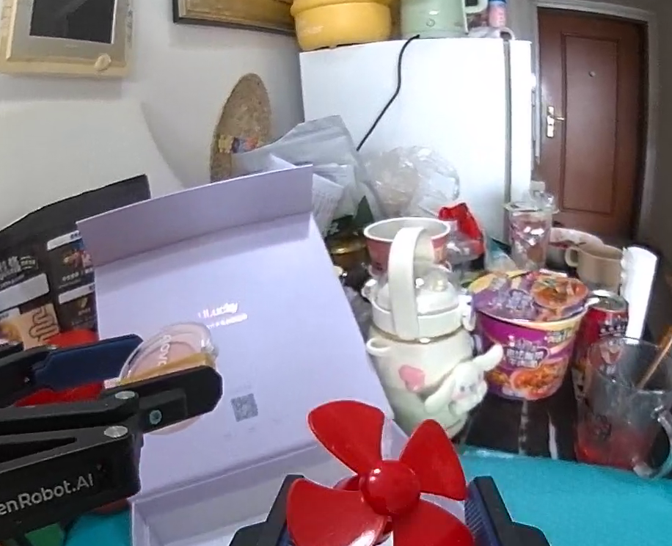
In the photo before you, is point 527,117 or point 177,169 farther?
point 527,117

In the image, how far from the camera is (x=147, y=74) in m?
0.658

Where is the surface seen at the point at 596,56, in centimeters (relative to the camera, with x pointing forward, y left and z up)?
(294.3, -199.1, 188.9)

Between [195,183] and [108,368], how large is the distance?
25.17 inches

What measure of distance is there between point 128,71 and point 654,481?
84.2cm

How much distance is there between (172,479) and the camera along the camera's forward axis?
0.297m

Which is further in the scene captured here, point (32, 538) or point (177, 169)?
point (177, 169)

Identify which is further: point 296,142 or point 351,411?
point 296,142

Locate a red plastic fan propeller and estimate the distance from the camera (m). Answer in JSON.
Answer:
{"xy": [381, 499], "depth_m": 0.091}

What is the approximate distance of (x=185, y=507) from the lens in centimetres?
29.9

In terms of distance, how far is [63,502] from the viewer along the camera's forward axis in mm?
89

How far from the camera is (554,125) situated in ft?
10.828

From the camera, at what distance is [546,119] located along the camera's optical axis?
10.878 ft

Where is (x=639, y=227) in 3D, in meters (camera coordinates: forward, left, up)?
(3.106, -2.438, 0.493)

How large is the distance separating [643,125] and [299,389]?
3.785m

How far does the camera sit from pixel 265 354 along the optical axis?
0.360m

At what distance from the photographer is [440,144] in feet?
3.029

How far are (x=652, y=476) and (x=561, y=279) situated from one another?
254 millimetres
